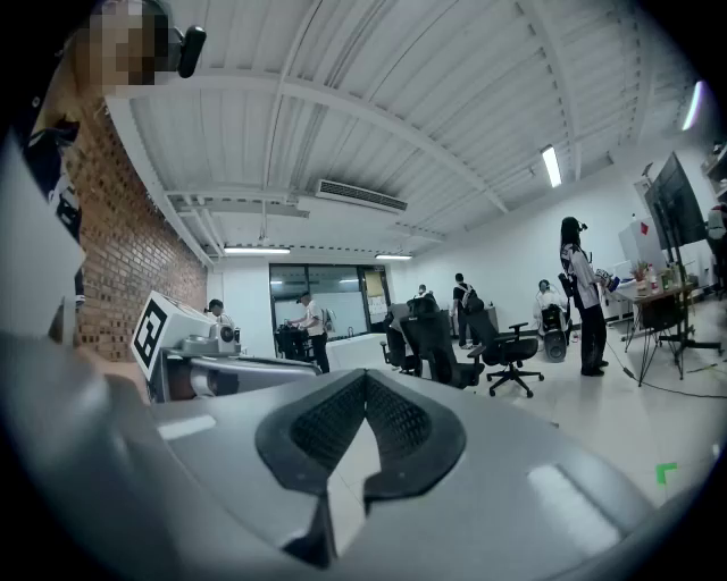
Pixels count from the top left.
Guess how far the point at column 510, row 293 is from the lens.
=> about 3.14 m
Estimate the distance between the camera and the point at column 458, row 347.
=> about 3.50 m
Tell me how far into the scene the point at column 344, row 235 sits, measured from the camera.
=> about 3.85 m
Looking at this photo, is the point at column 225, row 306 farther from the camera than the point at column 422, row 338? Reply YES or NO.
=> YES
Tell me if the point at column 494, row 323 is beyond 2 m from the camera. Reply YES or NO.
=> YES
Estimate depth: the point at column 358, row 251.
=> about 4.89 m
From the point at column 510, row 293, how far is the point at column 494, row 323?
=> about 0.78 m
